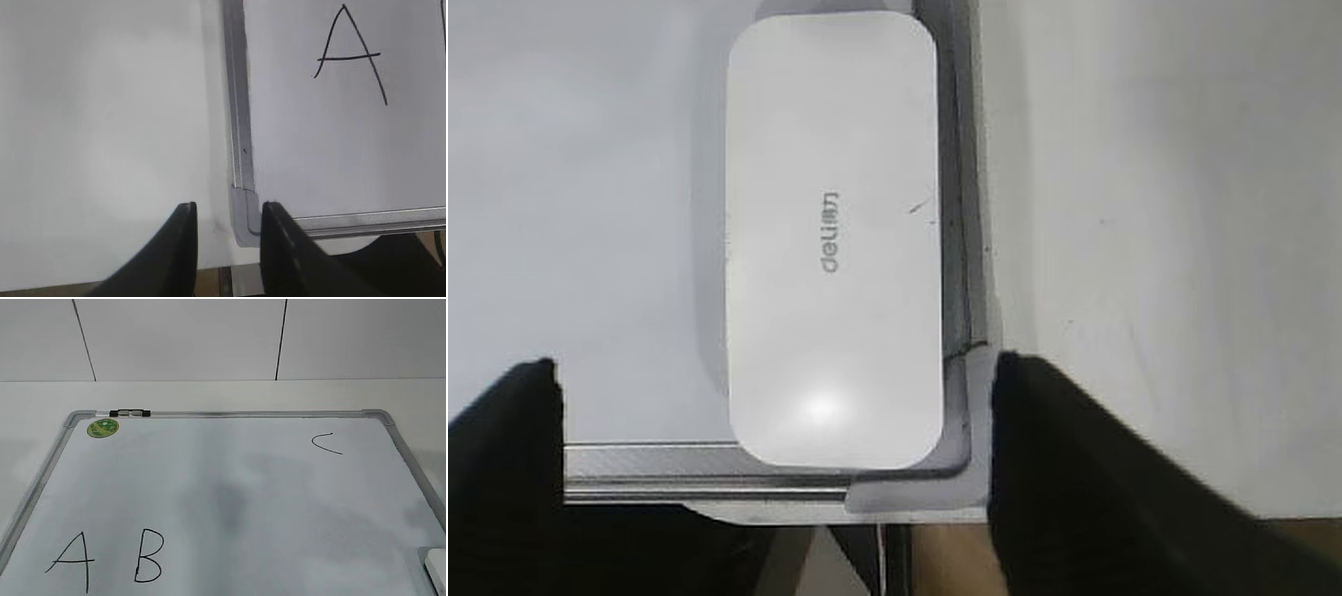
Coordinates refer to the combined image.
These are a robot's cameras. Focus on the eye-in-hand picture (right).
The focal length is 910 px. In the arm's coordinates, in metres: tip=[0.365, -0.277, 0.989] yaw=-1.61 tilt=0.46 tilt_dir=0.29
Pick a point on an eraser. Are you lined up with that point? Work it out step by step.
Eraser: pixel (832, 291)
Going straight down, the gripper lands at: (838, 317)
Offset right in the image ≈ -0.001 m
Offset up in the image ≈ 0.008 m
Image right, in the arm's axes = (cos(yaw), sin(yaw)) = (cos(-1.61), sin(-1.61)) = (-0.039, -0.999)
Image up, in the arm's axes = (-sin(yaw), cos(yaw)) = (0.999, -0.039)
Move = offset right · image right + offset up · image up = -0.001 · (-0.039, -0.999) + 0.008 · (0.999, -0.039) = (0.008, 0.001) m
New position = tip + move = (0.365, -0.277) + (0.008, 0.001) = (0.373, -0.276) m
Distance to move = √(0.008² + 0.001²) = 0.008 m
Lined up (within 0.02 m)? 0.008 < 0.02, so yes
